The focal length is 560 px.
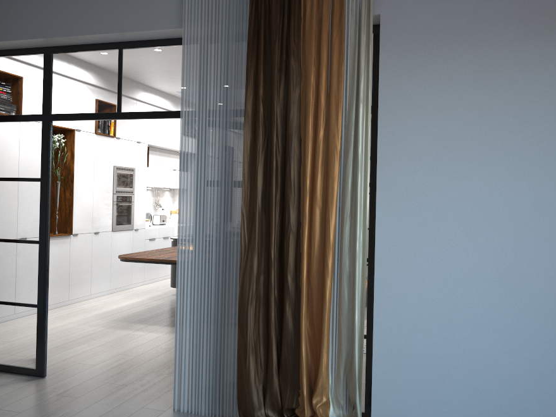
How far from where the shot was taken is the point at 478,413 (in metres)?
3.42

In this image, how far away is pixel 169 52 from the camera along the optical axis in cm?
426

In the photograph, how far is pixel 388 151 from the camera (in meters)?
3.57

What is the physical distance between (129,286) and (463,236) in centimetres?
677

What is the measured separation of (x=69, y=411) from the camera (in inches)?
154

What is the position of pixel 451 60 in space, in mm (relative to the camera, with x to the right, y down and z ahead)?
(1076, -916, 3445)

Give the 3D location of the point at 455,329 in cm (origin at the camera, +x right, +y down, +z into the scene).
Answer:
(109, 74, 345)

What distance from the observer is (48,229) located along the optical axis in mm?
4579

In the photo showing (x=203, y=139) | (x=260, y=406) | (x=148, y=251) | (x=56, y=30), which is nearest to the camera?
(x=260, y=406)

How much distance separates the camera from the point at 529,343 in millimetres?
3332

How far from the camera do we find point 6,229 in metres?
4.72

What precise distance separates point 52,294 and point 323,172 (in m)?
5.12

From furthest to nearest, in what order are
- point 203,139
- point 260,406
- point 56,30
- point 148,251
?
1. point 148,251
2. point 56,30
3. point 203,139
4. point 260,406

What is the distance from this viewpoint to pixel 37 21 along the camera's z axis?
435cm

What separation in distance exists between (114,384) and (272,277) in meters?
1.81

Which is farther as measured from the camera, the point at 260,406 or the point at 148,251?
the point at 148,251

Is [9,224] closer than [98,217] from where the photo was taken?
Yes

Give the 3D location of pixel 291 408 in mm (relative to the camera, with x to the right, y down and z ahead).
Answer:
(89, 1268, 3584)

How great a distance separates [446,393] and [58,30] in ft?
12.4

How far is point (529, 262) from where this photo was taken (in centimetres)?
333

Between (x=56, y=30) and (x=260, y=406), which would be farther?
(x=56, y=30)

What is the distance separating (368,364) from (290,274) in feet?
2.77

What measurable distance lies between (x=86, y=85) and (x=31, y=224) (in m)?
1.24
